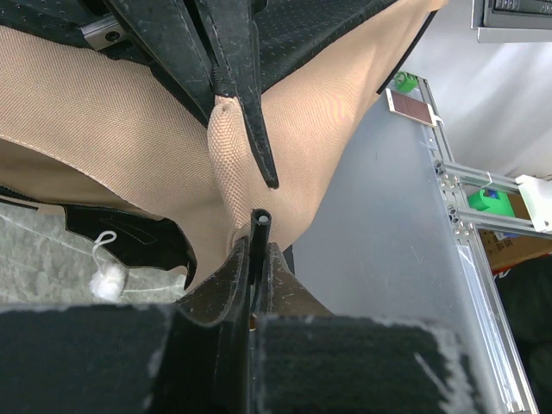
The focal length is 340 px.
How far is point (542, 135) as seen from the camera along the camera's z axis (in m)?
1.312

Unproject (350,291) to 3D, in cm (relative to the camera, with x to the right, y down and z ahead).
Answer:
(12.3, 13.3, 54.9)

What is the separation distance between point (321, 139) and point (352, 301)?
1.290 ft

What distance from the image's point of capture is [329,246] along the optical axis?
1.867 ft

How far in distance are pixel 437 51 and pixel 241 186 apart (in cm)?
101.5

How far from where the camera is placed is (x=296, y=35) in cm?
18.7

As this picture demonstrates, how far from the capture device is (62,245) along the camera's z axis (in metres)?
0.411

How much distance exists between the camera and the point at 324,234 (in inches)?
22.65

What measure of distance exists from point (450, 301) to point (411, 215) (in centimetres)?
17.8

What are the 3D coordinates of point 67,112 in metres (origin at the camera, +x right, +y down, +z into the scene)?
(-0.087, -0.040, 0.140)

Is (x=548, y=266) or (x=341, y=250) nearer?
(x=341, y=250)

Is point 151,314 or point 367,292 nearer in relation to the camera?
point 151,314

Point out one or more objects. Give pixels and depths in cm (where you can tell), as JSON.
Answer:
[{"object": "string", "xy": [97, 245]}, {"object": "tan fabric", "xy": [112, 129], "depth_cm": 14.5}, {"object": "thin black pole", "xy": [259, 222], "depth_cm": 12.0}]

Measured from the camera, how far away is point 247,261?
0.117 m

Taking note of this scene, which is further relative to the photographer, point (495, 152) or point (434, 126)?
point (495, 152)

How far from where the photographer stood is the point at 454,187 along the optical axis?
2.555 ft

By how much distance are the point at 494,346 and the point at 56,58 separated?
772mm

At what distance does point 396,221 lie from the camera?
0.659 m
